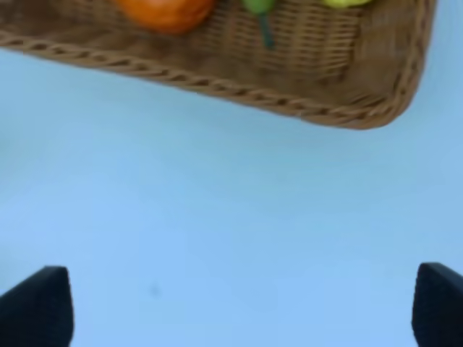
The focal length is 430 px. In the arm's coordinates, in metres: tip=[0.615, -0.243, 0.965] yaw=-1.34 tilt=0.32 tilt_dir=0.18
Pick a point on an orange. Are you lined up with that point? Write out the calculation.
Orange: pixel (164, 11)
Going straight down, the gripper lands at: (231, 195)
Error right in the image ≈ -0.043 m
Error up in the image ≈ 0.128 m
Image right, in the arm's axes = (cos(yaw), sin(yaw)) = (cos(-1.34), sin(-1.34)) = (0.229, -0.973)
Image up, in the arm's axes = (-sin(yaw), cos(yaw)) = (0.973, 0.229)
Move = error right · image right + error up · image up = -0.043 · (0.229, -0.973) + 0.128 · (0.973, 0.229) = (0.115, 0.071) m
Target = tip + move = (0.615, -0.243) + (0.115, 0.071) = (0.730, -0.172) m
Length of the move = √(0.115² + 0.071²) = 0.135 m
Lined up (within 0.02 m)? 0.135 ≥ 0.02, so no
